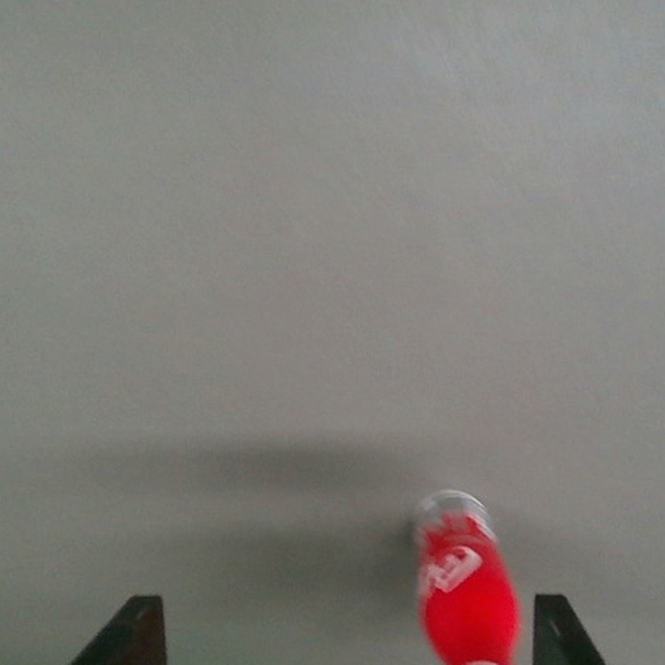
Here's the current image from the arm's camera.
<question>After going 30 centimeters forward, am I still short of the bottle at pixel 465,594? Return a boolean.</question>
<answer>False</answer>
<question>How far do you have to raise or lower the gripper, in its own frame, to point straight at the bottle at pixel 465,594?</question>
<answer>Down by 6.3 centimeters</answer>
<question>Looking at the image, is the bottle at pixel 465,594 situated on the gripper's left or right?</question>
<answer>right</answer>
